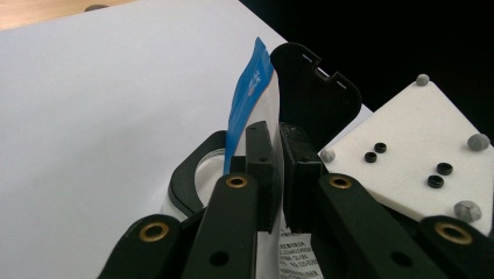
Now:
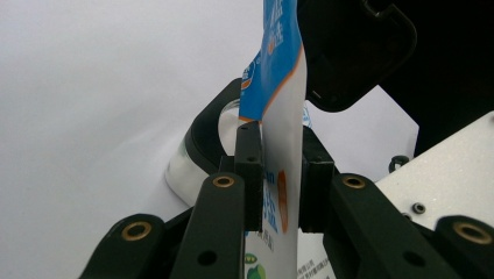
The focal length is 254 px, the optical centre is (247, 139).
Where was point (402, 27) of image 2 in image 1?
[348, 89]
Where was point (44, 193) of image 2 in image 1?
[63, 230]
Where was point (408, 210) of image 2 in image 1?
hidden
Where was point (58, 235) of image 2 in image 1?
[70, 266]
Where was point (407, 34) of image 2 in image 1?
[352, 94]
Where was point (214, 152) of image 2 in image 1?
[193, 201]
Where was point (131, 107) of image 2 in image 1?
[137, 154]
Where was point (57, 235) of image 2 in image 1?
[69, 266]
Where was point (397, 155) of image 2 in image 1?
hidden
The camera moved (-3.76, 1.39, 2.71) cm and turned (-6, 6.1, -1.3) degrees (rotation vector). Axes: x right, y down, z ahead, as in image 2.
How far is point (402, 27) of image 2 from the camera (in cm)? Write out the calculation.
Same point in image 1: (348, 89)
Lens distortion: small
With the camera's turn undone = (348, 89) rotated by (6, -6.1, 1.3) degrees = (321, 65)
Shift in x = 321 − 402 = -81 px
Pixels from centre = 321 − 247 = 74 px
Depth = (focal length × move right − pixels from centre × move ahead) ÷ shift = (254 × (-3.76) − 74 × 2.71) ÷ (-81) = (-955.04 − 200.54) ÷ (-81) = -1155.58 ÷ (-81) = 14.3 cm
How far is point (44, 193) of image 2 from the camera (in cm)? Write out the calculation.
Same point in image 1: (63, 230)
Lens distortion: small
With the camera's turn undone = (63, 230) rotated by (6, -6.1, 1.3) degrees = (23, 203)
Shift in x = 23 − 44 = -21 px
Pixels from centre = 23 − 247 = -224 px
Depth = (focal length × move right − pixels from centre × move ahead) ÷ shift = (254 × (-3.76) − (-224) × 2.71) ÷ (-21) = (-955.04 − (-607.04)) ÷ (-21) = -348 ÷ (-21) = 16.6 cm
